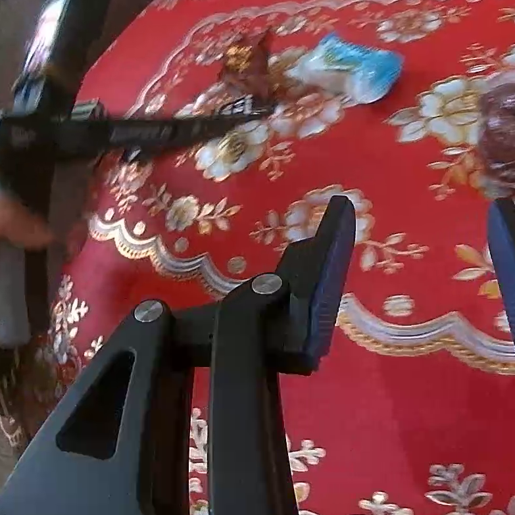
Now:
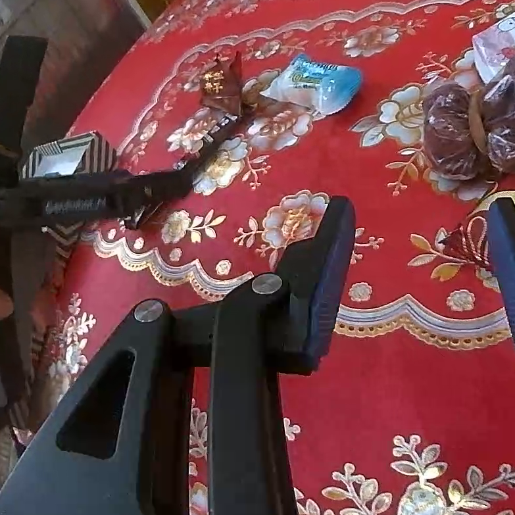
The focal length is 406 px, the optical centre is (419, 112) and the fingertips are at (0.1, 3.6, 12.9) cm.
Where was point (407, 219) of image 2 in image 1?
[452, 227]
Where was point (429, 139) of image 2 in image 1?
[487, 141]
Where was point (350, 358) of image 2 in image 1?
[385, 378]
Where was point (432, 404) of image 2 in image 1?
[477, 431]
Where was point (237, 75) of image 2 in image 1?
[266, 52]
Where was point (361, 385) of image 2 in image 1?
[397, 408]
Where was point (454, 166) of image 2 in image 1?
[512, 174]
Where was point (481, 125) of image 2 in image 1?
out of view
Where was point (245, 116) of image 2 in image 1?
[269, 97]
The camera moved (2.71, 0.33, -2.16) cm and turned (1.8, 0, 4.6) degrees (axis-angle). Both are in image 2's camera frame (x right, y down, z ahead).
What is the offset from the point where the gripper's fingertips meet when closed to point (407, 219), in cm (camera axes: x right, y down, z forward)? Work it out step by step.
Same point in image 1: (452, 227)
Lens distortion: small
With the camera's turn undone = (452, 227) rotated by (-1.8, 0, -4.6) degrees = (462, 238)
Disparity in x = 462 - 407 = 55 px
Pixels from centre = 462 - 419 = 43 px
Depth = (focal length * move right - pixels from centre * move ahead) / disparity = (406 * 2.71 - 43 * (-2.16)) / 55 = (1100.26 - (-92.88)) / 55 = 1193.14 / 55 = 21.7 cm
Right of the camera = (x - centre x) * depth / focal length = (407 - 419) * 21.7 / 406 = -0.6 cm
Down from the camera = (y - centre y) * depth / focal length = (219 - 112) * 21.7 / 406 = 5.7 cm
Offset = (right, down, depth) - fingertips = (-0.6, 5.7, 21.7) - (0.1, 3.6, 12.9) = (-0.7, 2.1, 8.8) cm
Between the fingers? no
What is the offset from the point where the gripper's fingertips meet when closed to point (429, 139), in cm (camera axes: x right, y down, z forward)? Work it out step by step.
Same point in image 1: (487, 141)
Lens distortion: small
With the camera's turn undone = (487, 141) rotated by (-1.8, 0, -4.6) degrees = (490, 148)
Disparity in x = 490 - 429 = 61 px
Pixels from centre = 490 - 419 = 71 px
Depth = (focal length * move right - pixels from centre * move ahead) / disparity = (406 * 2.71 - 71 * (-2.16)) / 61 = (1100.26 - (-153.36)) / 61 = 1253.62 / 61 = 20.6 cm
Right of the camera = (x - centre x) * depth / focal length = (429 - 419) * 20.6 / 406 = 0.5 cm
Down from the camera = (y - centre y) * depth / focal length = (139 - 112) * 20.6 / 406 = 1.4 cm
Offset = (right, down, depth) - fingertips = (0.5, 1.4, 20.6) - (0.1, 3.6, 12.9) = (0.4, -2.2, 7.7) cm
Between the fingers? no
